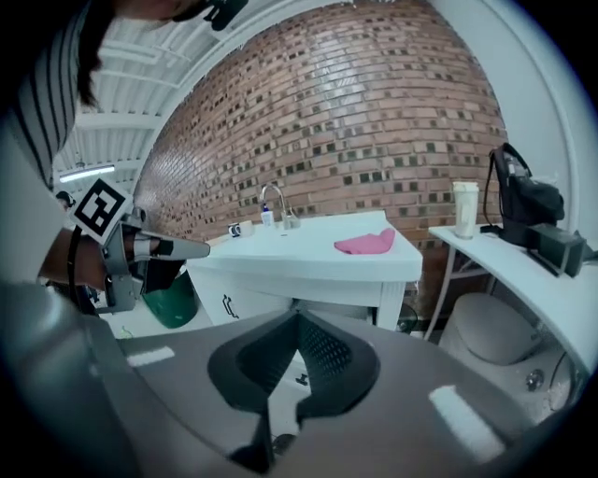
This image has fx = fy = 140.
Q: Estimate depth: the surface at (x=207, y=186). Spell it out.
A: one thousand forty-nine millimetres
Q: What depth would a depth sensor at the camera report for the surface at (x=177, y=309)? Spell it out.
A: one thousand fifty-eight millimetres
Q: How much distance lies between the surface at (x=279, y=214) and the surface at (x=182, y=195), point to point? Spell it out.
A: one thousand two hundred fifty-six millimetres
Q: Estimate the distance that separates the surface at (x=284, y=347) and the surface at (x=399, y=196). Spell it out.
A: seven hundred seventy-seven millimetres
Q: Taking the surface at (x=284, y=347) as the closer one, how much farther is the surface at (x=400, y=229)? Spell it out.
A: five hundred sixty millimetres
Q: Camera-to-surface at (x=182, y=195) range? Spell it out.
A: one thousand two hundred forty-five millimetres
Q: How far are the surface at (x=207, y=186) and the surface at (x=400, y=229) from each other? Spell it out.
A: one thousand four hundred thirty-eight millimetres
Q: Checking: how far is the surface at (x=399, y=196) from my camera right now? Spell it out.
A: six hundred four millimetres
